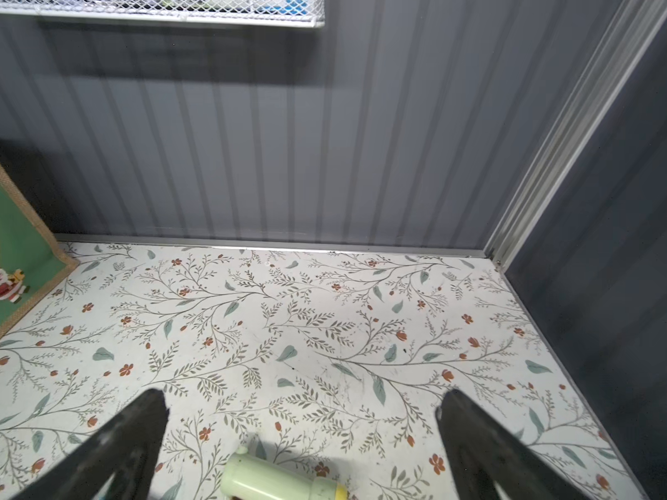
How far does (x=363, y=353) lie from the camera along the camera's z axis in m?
0.403

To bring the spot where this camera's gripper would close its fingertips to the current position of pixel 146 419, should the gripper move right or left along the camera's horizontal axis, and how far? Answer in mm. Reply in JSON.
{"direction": "left", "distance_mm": 43}

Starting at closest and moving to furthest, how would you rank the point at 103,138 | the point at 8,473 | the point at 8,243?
the point at 8,473
the point at 8,243
the point at 103,138

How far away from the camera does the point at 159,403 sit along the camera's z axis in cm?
8.2

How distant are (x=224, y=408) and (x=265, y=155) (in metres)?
0.353

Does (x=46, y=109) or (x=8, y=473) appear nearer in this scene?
(x=8, y=473)

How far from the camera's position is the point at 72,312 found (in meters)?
0.398

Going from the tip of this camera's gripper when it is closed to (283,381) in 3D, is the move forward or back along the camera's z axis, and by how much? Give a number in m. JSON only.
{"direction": "forward", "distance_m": 0.267}

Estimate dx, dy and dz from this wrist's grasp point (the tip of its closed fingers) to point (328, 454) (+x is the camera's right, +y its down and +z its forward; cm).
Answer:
(0.2, 16.2, 21.9)

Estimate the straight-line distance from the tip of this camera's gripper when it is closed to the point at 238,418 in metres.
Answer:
0.288

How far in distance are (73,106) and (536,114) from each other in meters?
0.707

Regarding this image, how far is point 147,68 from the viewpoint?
373 millimetres

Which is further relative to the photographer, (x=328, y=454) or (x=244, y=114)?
(x=244, y=114)

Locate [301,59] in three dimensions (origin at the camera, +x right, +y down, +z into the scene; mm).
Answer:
(-45, -245, 380)

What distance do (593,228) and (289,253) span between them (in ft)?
1.504

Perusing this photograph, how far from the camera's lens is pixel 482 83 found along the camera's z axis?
413mm

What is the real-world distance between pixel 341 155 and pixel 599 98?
34.8 centimetres

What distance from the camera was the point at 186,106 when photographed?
0.406 metres

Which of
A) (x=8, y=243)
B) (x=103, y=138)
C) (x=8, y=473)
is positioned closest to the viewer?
(x=8, y=473)

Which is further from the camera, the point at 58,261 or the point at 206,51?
the point at 58,261

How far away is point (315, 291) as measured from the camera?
475 millimetres

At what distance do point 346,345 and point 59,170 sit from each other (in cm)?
57.7

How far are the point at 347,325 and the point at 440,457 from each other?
0.180 m

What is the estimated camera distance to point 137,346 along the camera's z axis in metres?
0.372

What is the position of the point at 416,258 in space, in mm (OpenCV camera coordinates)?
(155, 15, 555)

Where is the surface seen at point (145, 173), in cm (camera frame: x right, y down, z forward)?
(-33.8, -12.8, 47.1)

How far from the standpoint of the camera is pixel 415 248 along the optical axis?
0.582 meters
